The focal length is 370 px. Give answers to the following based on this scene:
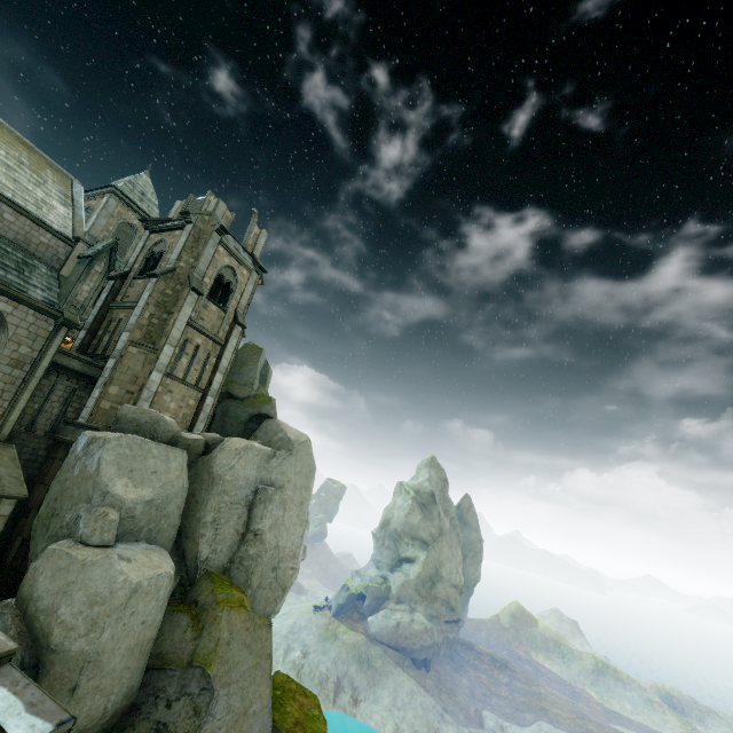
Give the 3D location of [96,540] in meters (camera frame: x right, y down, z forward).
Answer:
(-10.37, 6.67, 14.09)

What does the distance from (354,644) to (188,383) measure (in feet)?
145

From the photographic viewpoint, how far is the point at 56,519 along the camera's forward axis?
15.3 meters

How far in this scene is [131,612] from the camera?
12977 mm

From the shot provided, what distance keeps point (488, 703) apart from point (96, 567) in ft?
175

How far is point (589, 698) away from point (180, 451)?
73597 millimetres

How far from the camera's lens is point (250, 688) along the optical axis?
50.2 ft

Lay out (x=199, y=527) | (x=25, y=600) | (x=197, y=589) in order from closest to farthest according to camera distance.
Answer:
(x=25, y=600) → (x=197, y=589) → (x=199, y=527)

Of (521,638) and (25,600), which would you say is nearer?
(25,600)

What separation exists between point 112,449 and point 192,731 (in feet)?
37.2

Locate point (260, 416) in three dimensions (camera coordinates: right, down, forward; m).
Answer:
(-7.93, 3.73, 27.44)

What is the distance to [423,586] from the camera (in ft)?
182

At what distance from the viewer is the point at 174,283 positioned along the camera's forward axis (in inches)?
886

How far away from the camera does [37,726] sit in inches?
198

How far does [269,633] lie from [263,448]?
30.4 ft

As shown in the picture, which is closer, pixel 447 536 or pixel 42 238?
pixel 42 238

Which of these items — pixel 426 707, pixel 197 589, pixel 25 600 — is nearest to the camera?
pixel 25 600

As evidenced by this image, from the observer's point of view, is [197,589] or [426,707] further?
[426,707]

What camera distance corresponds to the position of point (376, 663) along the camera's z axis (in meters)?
46.1

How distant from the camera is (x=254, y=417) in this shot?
1075 inches

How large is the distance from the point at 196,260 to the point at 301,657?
48670 millimetres

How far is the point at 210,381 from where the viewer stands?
24.3 m

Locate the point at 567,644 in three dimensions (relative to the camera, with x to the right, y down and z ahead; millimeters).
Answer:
(36780, 50821, 67062)
